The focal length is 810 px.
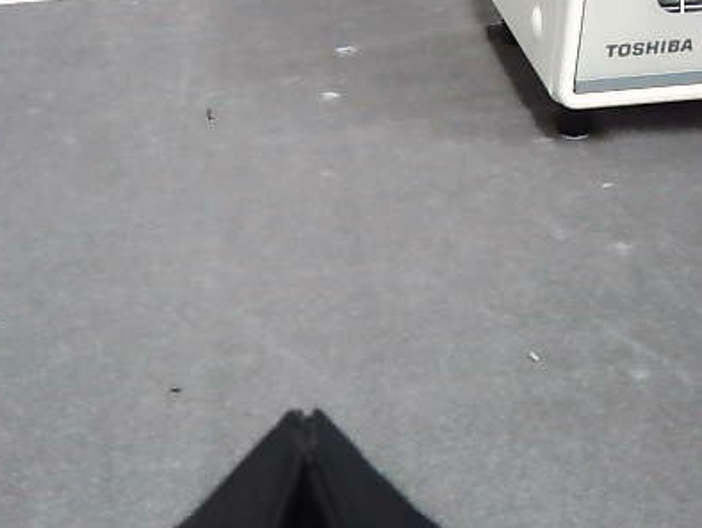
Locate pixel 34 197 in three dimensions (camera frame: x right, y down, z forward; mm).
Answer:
(-166, -35, 417)

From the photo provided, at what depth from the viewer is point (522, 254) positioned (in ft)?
1.17

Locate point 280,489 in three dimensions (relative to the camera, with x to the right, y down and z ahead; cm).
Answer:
(-0.9, 2.8, 10.0)

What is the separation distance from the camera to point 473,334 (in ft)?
1.03

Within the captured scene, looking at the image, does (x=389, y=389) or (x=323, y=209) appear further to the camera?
(x=323, y=209)

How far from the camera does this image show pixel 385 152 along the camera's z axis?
0.44 meters

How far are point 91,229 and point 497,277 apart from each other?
0.19 metres

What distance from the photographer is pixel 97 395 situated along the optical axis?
0.29 meters

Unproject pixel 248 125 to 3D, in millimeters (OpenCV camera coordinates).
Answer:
(-60, -81, 474)

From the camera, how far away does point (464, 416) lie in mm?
279

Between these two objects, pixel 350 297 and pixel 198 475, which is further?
pixel 350 297

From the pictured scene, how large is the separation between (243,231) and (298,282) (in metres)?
0.05

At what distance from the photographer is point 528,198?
393mm

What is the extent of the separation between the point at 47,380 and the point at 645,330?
0.743 feet

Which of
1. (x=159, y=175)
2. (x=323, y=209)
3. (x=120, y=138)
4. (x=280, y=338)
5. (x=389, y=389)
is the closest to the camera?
(x=389, y=389)

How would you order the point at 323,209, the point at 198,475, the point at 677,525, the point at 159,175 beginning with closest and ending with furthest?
the point at 677,525 → the point at 198,475 → the point at 323,209 → the point at 159,175

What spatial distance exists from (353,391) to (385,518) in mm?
199

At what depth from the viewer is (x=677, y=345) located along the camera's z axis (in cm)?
30.4

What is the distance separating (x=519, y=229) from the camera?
0.37 m

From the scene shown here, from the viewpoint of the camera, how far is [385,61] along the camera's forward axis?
54.3cm

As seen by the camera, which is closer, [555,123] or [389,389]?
[389,389]

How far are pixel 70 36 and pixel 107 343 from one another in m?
0.39

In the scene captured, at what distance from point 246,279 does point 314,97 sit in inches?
7.51
